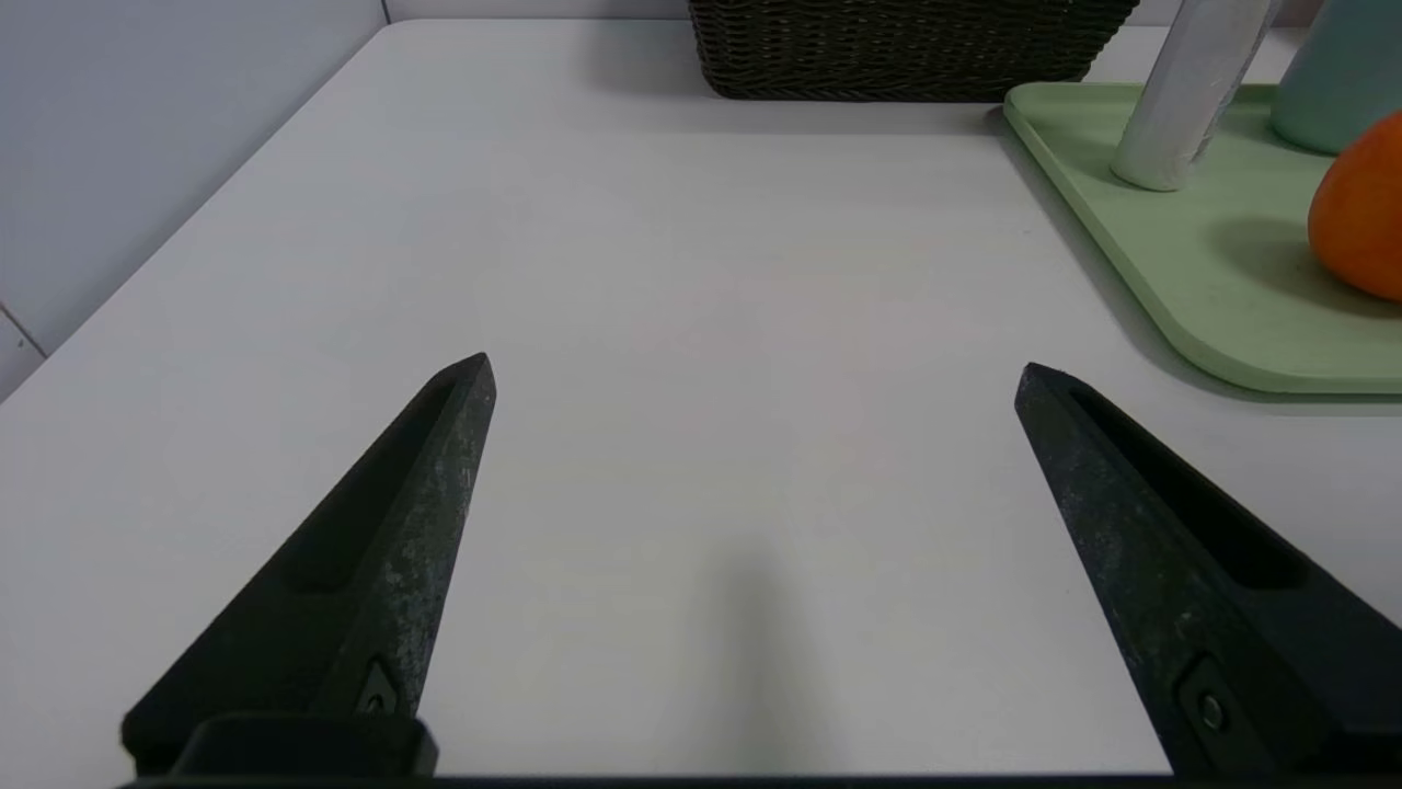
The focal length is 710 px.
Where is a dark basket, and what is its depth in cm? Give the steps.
Location: (835, 50)
Edges: (699, 50), (1099, 50)
Size in the image = 1099 − 699 = 400 px
Real size ≈ 23.5 cm
Distance from the camera = focal length × real size / size in the image = 710 × 23.5 / 400 = 41.7 cm
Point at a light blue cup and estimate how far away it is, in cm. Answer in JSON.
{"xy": [1341, 86], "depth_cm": 36.4}
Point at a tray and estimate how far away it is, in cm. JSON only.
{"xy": [1205, 244], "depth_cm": 31.2}
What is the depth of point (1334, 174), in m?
0.280
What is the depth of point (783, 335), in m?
0.273
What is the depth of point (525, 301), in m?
0.291
